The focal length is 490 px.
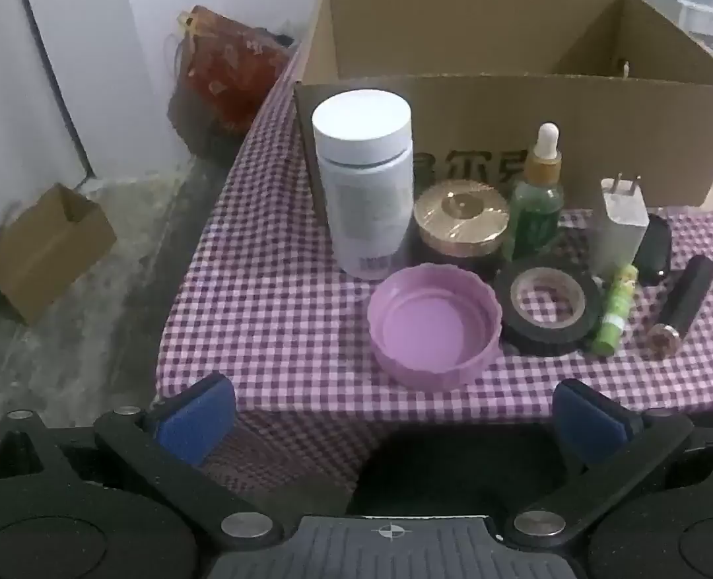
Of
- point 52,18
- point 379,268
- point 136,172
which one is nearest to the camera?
point 379,268

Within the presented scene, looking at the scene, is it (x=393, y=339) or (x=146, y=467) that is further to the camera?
(x=393, y=339)

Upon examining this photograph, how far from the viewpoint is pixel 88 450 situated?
0.271ft

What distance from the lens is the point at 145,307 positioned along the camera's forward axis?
92.4 cm

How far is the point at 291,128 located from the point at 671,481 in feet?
1.350

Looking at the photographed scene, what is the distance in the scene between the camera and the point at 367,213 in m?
0.261

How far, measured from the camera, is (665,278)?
0.903ft

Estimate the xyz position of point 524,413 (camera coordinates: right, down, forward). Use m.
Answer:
(0.085, 0.065, 0.238)

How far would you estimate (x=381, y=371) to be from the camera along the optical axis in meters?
0.263

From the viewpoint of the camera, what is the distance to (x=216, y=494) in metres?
0.070

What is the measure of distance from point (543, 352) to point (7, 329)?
43.79 inches

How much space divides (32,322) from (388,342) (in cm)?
97.8

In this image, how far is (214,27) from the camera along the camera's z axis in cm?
102.7

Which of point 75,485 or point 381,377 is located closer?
point 75,485

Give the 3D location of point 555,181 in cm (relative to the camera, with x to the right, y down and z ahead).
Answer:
(10.9, -5.9, 25.3)

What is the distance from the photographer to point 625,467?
7.0 centimetres

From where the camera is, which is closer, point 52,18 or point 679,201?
point 679,201

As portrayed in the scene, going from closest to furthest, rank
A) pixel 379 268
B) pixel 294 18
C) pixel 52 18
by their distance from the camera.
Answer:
1. pixel 379 268
2. pixel 52 18
3. pixel 294 18

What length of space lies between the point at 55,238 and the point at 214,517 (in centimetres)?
124.0

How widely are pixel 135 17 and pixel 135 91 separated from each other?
186 mm

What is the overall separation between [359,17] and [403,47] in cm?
5.3

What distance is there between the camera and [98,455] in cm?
8.4

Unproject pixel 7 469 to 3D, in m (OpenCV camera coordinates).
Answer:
(-0.068, 0.035, 0.073)
